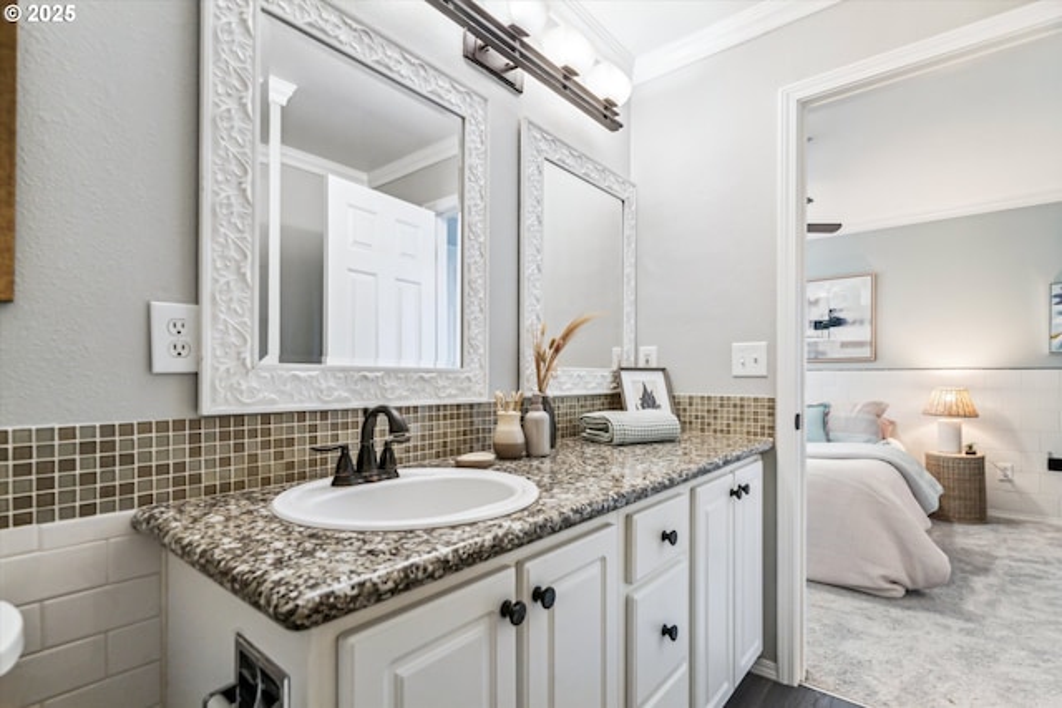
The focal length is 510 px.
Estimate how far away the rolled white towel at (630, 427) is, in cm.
172.2
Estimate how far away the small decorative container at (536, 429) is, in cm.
144.6
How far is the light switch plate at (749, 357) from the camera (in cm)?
188.0
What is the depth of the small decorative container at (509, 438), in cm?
139.1
